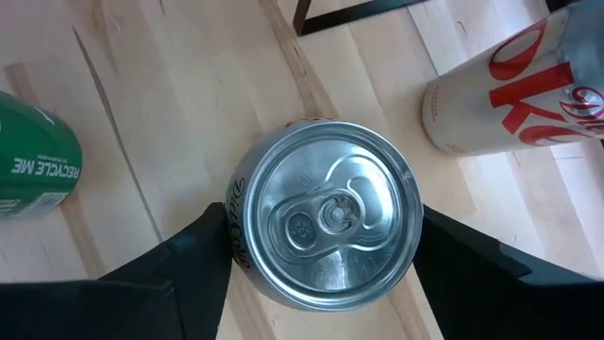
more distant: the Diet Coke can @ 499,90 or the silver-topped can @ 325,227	the Diet Coke can
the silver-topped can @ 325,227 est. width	58 mm
